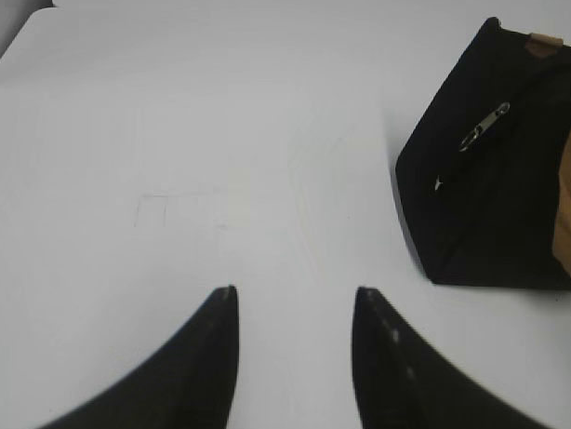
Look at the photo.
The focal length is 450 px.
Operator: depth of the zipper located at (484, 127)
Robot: 27.9 centimetres
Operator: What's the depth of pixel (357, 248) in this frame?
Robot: 34.0 centimetres
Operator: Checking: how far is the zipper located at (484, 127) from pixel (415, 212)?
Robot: 10.0 centimetres
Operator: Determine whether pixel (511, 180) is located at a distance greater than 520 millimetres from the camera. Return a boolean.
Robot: False
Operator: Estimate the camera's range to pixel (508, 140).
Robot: 26.5 centimetres
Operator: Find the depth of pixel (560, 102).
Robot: 23.7 centimetres
